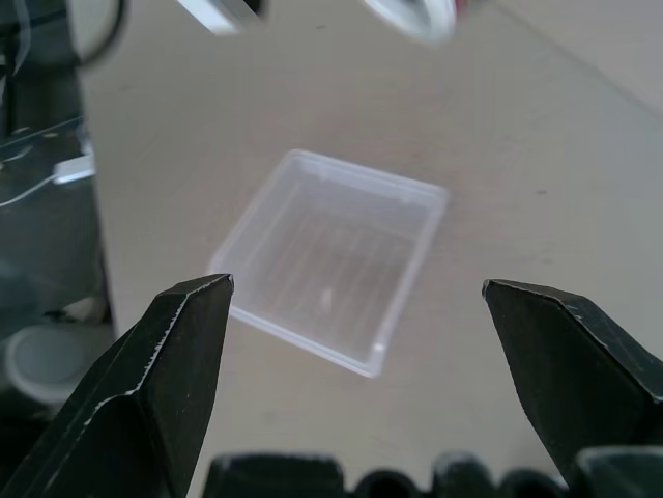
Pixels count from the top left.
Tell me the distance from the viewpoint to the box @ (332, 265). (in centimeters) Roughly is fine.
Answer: 26 cm
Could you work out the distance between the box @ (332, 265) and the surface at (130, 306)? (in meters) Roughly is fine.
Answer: 0.13 m
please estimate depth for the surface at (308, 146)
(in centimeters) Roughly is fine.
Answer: 31 cm
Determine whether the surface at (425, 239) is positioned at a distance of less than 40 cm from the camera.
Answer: Yes
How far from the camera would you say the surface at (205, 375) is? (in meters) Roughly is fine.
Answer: 0.08 m
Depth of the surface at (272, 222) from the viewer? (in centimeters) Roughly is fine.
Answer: 28 cm
